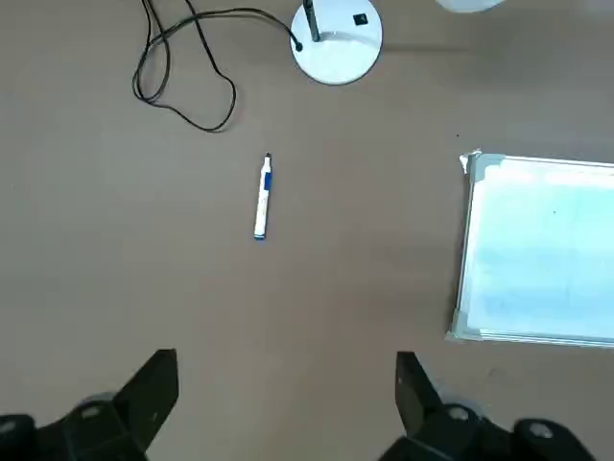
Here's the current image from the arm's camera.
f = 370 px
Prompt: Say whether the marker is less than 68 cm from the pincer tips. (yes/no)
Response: Yes

